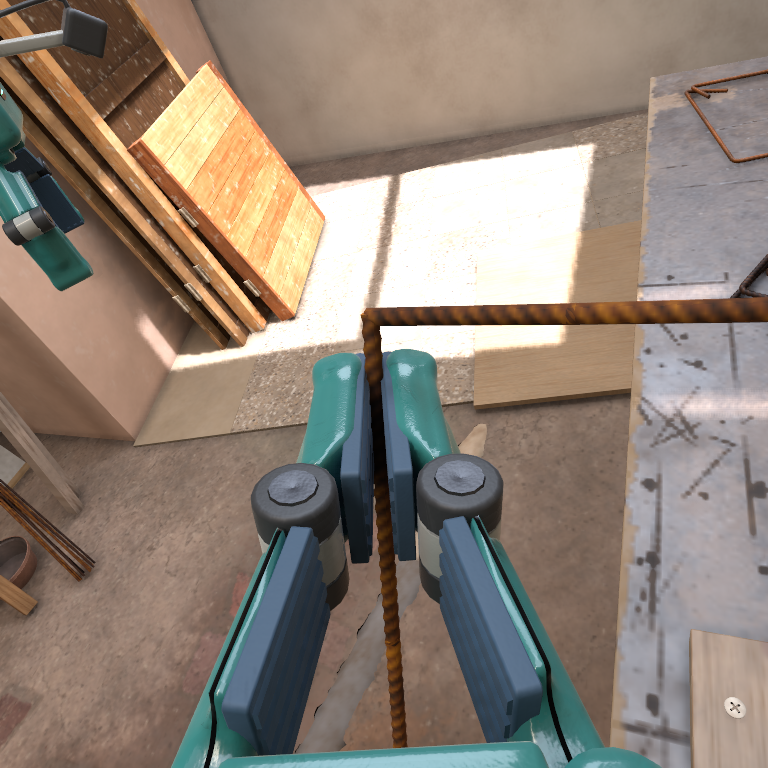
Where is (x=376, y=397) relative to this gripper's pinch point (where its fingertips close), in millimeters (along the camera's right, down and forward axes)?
(0, -7, -1)

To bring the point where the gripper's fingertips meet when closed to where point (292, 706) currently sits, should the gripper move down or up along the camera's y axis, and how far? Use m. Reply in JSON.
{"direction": "down", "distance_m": 0.037}

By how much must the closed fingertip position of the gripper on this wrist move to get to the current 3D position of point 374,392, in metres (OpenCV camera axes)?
(-0.001, -0.008, -0.002)

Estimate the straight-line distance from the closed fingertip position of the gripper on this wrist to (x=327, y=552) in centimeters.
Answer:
4.0

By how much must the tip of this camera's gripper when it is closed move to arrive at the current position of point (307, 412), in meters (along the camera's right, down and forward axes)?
(-0.235, 0.078, 1.682)

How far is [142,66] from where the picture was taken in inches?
76.51

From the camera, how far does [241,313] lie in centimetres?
214.7

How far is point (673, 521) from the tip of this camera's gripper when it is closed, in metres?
0.27

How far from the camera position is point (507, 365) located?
167.3 cm

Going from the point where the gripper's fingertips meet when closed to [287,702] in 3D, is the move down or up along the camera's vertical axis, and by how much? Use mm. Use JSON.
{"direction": "down", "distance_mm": 36}

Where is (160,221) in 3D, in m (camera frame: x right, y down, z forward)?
(-0.720, -0.523, 1.896)

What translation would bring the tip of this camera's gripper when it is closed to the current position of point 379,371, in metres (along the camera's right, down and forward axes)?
(0.000, -0.013, -0.003)

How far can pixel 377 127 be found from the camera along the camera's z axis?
9.655ft

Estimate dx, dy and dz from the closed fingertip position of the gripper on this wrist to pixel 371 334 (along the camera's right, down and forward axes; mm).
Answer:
(-1, -21, -6)

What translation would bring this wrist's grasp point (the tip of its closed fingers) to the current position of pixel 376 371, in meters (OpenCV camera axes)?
(0.000, -0.013, -0.003)

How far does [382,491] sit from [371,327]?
40 millimetres

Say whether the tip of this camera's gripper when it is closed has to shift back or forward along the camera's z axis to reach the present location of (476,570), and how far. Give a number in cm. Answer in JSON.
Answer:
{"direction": "back", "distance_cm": 5.1}

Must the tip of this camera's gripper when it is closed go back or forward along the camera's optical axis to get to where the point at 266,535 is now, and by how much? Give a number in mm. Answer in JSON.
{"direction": "back", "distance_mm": 37}
